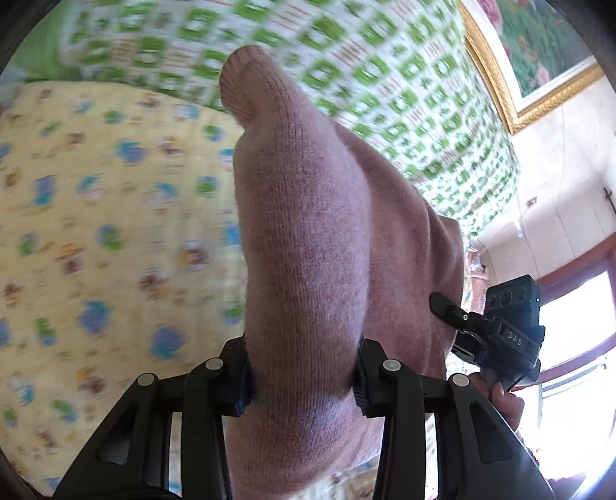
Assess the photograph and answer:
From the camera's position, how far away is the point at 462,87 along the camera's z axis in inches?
9.54

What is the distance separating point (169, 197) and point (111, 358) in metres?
0.167

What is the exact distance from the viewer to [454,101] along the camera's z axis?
268 millimetres

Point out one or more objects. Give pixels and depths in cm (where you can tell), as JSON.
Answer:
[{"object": "green checked quilt", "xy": [385, 77], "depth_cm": 23.2}, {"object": "yellow sheet", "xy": [96, 239]}, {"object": "pink knit", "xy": [308, 246], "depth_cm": 7.7}]

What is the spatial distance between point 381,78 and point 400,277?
265 mm

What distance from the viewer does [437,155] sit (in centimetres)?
38.6

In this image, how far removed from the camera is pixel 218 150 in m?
0.258

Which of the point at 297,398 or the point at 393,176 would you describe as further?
the point at 393,176

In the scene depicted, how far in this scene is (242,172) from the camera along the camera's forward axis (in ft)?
0.261

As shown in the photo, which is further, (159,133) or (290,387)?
(159,133)

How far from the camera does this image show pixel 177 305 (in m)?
0.196

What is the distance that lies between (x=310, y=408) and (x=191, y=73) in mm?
340

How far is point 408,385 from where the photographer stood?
2.52 inches

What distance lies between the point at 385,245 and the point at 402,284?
3.0 cm

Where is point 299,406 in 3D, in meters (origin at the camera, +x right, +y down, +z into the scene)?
(-0.001, 0.050, 0.069)

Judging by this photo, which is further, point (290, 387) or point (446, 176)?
point (446, 176)

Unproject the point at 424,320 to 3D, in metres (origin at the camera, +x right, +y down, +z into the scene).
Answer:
(0.093, 0.048, 0.161)

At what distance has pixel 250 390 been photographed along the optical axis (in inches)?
2.87
